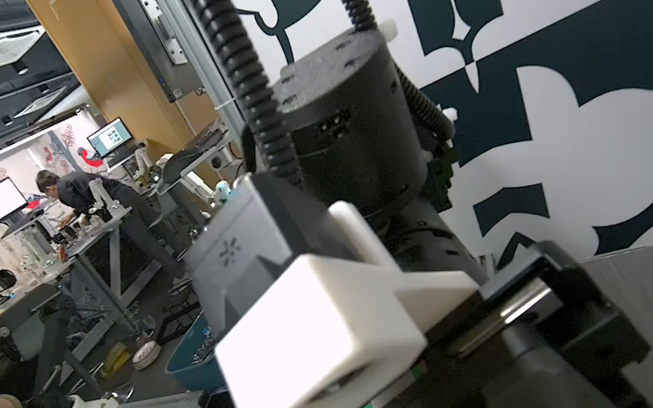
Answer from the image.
which of the point at column 205, row 72 and the point at column 225, row 46 does the camera see from farther away
Answer in JSON.
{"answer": "point at column 205, row 72"}
Q: distance between the point at column 419, row 42 and the point at column 273, row 0 (inches)? Round it. Answer in JSON.
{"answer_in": 8}
How far does the point at column 273, row 0 lie from the point of view of this shot (inches)? Round it. Answer in JSON.
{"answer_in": 24}
Seen from the camera, which is farther off, the point at column 176, row 57 or the point at column 524, row 52? Answer in JSON.
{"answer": "point at column 176, row 57"}
The point at column 419, row 42 closer than 47 inches to the lens? Answer in JSON.
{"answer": true}
